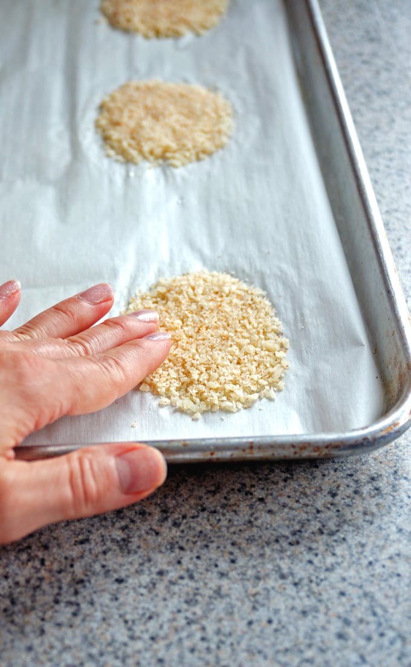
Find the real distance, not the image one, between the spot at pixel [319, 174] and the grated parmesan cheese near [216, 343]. 107 mm.
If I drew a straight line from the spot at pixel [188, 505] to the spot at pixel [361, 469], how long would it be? 59 mm.
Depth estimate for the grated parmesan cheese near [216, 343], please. 335 mm.
